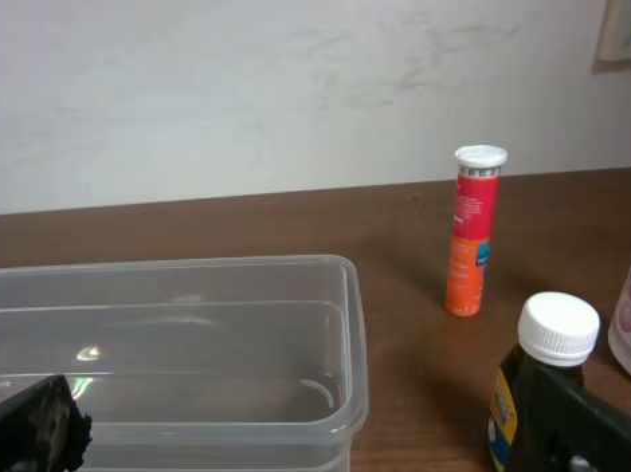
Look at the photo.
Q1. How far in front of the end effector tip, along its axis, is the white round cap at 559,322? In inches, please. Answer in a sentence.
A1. Only counting the approach direction, the white round cap at 559,322 is forward of the fingertip plane by 3.4 inches.

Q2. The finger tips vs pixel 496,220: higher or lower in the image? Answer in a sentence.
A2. The finger tips are lower in the image.

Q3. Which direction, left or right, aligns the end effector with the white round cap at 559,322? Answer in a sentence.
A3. Measured against the claw, the white round cap at 559,322 lies right.

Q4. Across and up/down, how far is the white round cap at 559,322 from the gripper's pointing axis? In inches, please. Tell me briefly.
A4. Go 4.7 inches right and 1.6 inches down.

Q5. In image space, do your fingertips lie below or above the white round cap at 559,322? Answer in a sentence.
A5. In the photo, the fingertips are below the white round cap at 559,322.

